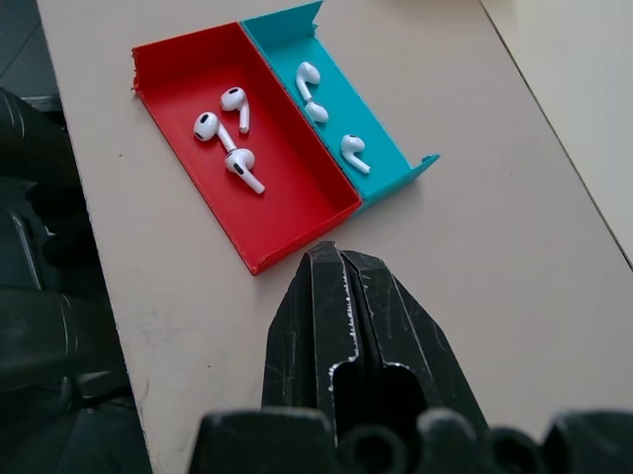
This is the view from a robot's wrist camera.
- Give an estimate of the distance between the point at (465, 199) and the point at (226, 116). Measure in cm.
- Around 18.6 cm, point to point.
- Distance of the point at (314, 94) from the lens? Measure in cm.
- About 29.1 cm.
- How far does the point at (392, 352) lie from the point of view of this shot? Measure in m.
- The depth is 0.061 m.
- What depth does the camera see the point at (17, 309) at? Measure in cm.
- Estimated at 35.5 cm.
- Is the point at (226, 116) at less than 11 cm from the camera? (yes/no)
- No.
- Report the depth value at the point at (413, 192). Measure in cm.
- It's about 28.8 cm away.
